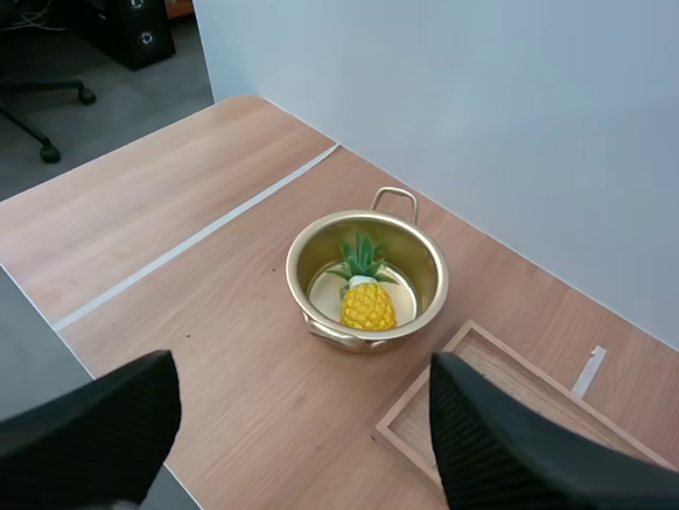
Prompt: Checking: how far is point (x=198, y=437) from point (x=582, y=112)? (Unit: centimetres) Answer in a sentence.
Response: I get 47.1 centimeters.

Prompt: what is distance between point (x=460, y=399) and point (x=103, y=323)
(Unit: centimetres) Answer in a sentence.
Response: I get 47.9 centimeters.

Prompt: Can you tell me which is farther away, point (x=582, y=112) or point (x=460, y=399)? Tell me briefly.
Response: point (x=582, y=112)

Prompt: At what distance from the camera does point (x=103, y=323) appear? (Unit: centimetres) Tell me briefly.
Response: 48.2 centimeters or so.

